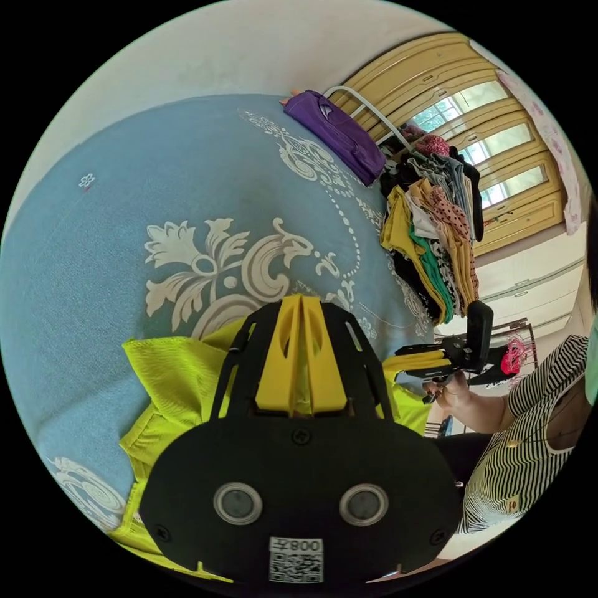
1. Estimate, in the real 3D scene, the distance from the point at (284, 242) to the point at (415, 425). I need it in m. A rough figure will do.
About 0.51m
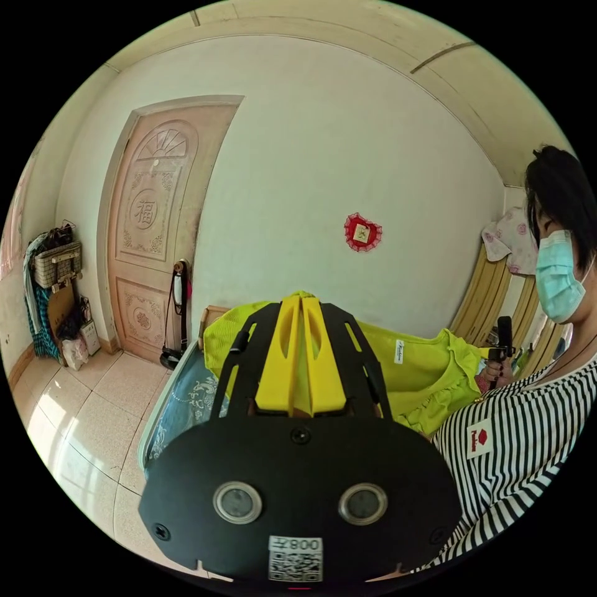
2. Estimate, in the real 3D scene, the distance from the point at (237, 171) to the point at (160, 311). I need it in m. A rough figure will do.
About 1.33m
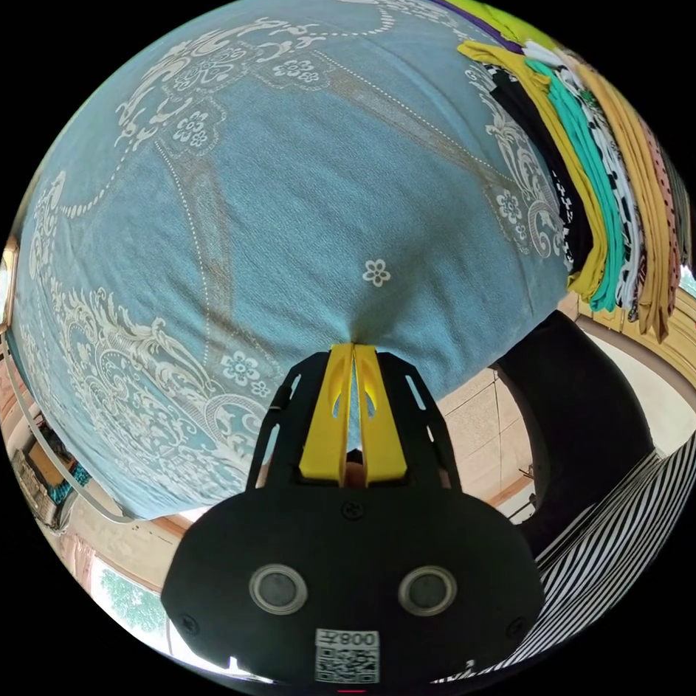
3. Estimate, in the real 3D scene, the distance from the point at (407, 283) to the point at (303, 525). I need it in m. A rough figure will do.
About 0.12m
